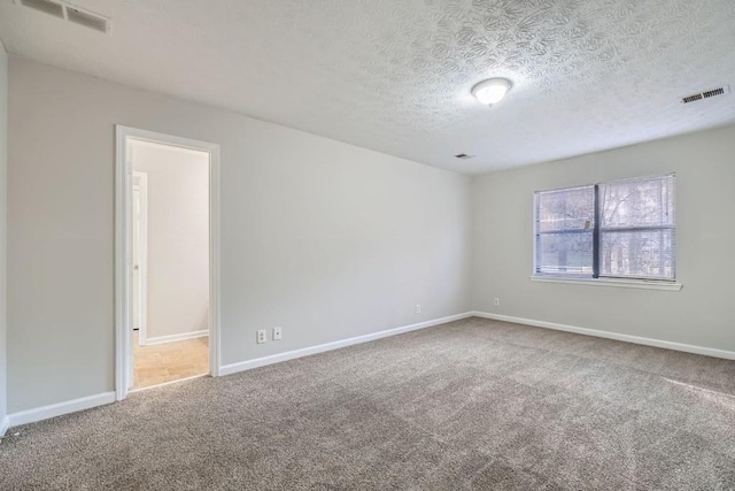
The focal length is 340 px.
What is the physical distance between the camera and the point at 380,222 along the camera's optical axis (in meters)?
4.64

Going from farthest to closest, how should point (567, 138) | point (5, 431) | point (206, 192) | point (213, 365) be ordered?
point (206, 192)
point (567, 138)
point (213, 365)
point (5, 431)

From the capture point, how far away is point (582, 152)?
4605mm

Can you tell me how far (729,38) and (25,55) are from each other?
452cm

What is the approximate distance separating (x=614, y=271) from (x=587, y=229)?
65 cm

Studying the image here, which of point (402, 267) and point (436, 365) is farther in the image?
point (402, 267)

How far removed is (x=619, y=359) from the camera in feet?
12.2

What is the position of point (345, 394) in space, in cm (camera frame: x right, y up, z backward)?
(-18, -122, -281)

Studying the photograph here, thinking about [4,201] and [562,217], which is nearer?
[4,201]

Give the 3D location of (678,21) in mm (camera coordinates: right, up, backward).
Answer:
(1744, 1257, -1935)

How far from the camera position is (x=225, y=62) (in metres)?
2.40

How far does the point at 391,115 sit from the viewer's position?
132 inches

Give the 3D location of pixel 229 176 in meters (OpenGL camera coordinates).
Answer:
(-1.32, 0.66, -3.29)

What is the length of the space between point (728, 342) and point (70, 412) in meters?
6.15

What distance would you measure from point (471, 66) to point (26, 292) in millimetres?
3448

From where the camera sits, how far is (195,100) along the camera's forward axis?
3.04 m

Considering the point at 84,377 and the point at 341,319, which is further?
the point at 341,319

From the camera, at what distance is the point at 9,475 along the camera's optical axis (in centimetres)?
180

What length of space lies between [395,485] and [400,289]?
322 cm

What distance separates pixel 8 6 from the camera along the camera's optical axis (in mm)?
1845

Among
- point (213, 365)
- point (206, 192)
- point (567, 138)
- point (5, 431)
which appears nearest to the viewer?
point (5, 431)

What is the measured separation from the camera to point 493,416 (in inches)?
95.8

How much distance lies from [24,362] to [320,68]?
288 cm
